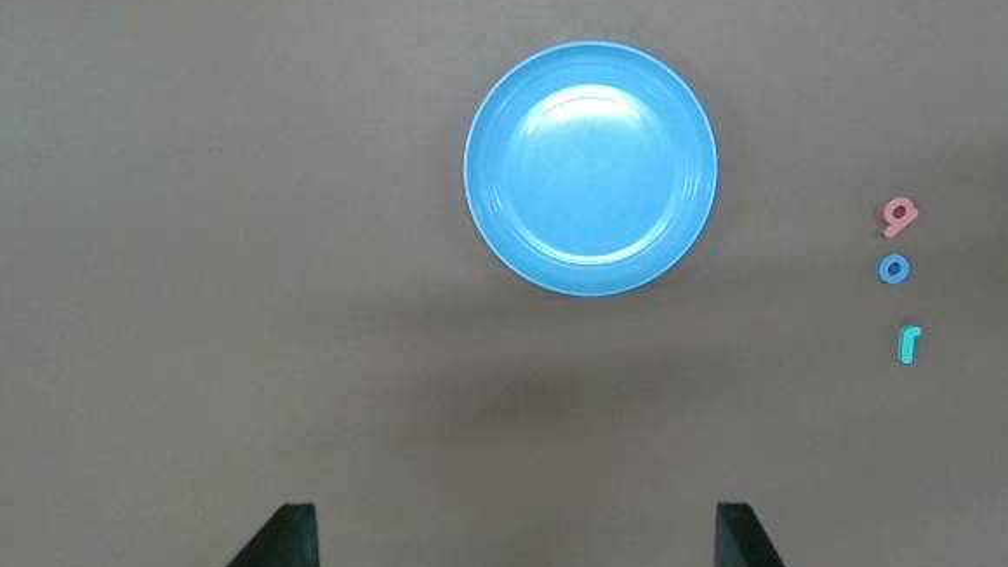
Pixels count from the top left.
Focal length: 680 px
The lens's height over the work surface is 56 centimeters.
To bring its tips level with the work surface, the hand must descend 40 centimeters.
